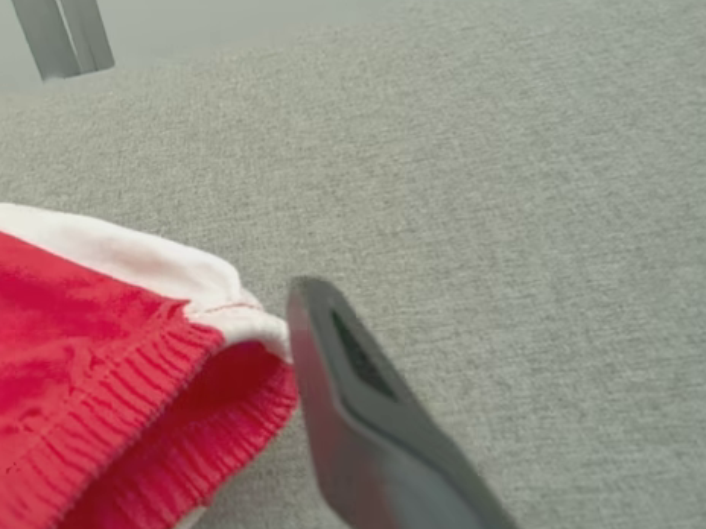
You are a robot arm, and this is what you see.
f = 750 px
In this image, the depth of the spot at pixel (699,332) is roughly eight inches.
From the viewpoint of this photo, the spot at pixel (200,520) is seven inches away.
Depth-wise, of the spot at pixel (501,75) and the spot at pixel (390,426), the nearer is the spot at pixel (390,426).
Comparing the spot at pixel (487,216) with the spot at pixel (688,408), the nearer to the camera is the spot at pixel (688,408).
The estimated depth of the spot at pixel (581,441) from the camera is seven inches.
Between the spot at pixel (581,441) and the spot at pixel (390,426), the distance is four inches.
